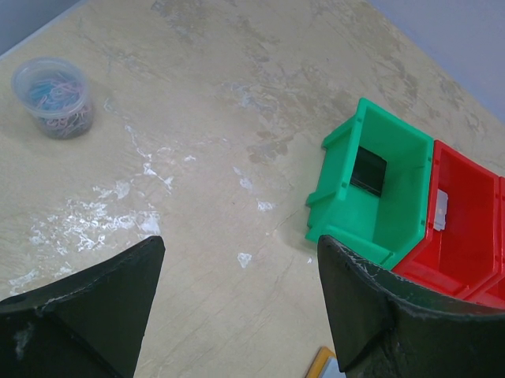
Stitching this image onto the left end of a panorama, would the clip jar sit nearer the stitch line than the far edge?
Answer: no
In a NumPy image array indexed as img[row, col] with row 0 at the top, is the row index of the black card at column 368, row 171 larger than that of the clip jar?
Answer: yes
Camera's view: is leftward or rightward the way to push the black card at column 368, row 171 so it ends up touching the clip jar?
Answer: leftward
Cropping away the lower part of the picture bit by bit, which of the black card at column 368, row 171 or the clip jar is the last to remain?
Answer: the clip jar
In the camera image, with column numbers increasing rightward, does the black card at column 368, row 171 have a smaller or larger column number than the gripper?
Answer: larger
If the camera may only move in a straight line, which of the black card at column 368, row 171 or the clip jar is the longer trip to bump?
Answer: the black card
